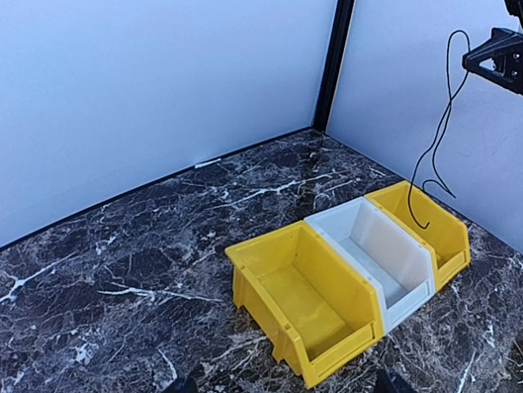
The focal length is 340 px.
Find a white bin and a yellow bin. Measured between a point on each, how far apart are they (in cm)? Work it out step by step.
White bin: at (390, 258), depth ≈ 49.1 cm
Yellow bin: at (312, 305), depth ≈ 43.9 cm
Difference in the image plane ≈ 13.3 cm
Depth difference = 49.1 - 43.9 = 5.2 cm
Straight-line distance = √(difference in the image plane² + depth difference²) = √(13.3² + 5.2²) = 14.3 cm
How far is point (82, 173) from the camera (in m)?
0.505
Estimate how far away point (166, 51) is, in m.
0.504
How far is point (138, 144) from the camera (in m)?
0.564
